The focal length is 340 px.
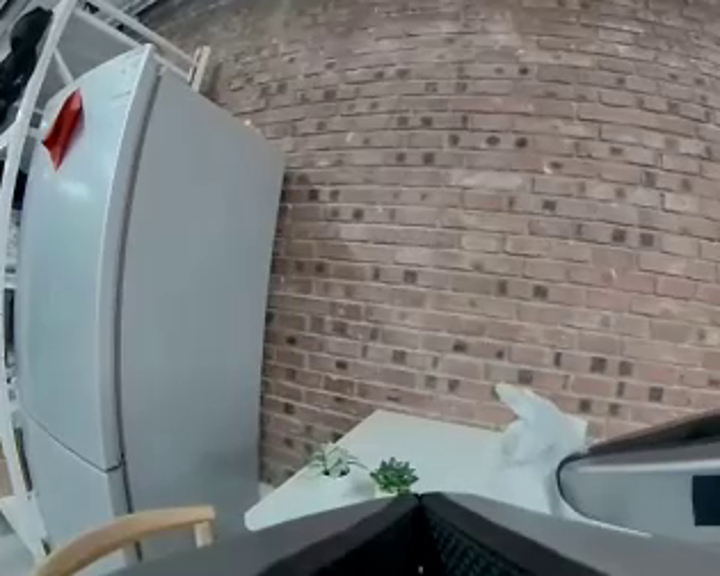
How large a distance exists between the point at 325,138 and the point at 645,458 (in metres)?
1.21

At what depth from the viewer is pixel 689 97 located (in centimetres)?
69.6

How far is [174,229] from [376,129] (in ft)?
2.20

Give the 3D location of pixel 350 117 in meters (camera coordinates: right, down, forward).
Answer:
(-0.040, -0.564, 1.103)

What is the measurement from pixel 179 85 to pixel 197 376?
0.68 metres

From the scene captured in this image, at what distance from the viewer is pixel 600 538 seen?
0.181ft

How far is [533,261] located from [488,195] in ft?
0.75

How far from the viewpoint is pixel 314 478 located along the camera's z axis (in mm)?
573

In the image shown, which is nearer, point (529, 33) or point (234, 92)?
point (529, 33)

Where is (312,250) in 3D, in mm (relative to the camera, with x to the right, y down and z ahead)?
(-156, -123, 1126)

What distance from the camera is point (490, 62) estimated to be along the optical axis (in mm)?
934

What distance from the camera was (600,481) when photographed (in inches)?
4.02

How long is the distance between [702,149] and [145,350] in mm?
1535

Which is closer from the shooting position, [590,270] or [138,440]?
[138,440]

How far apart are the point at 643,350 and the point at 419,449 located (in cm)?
66.0

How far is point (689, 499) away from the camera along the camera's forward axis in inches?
2.83

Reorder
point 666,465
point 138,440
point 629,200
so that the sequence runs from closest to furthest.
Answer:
point 666,465 < point 138,440 < point 629,200

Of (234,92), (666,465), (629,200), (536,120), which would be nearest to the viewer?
(666,465)

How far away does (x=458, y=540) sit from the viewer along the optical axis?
0.07 meters

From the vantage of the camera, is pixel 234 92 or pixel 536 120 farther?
pixel 234 92

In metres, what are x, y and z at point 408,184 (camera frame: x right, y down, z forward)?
(0.138, -0.313, 1.013)

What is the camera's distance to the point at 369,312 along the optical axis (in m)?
1.04

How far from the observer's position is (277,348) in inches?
45.60
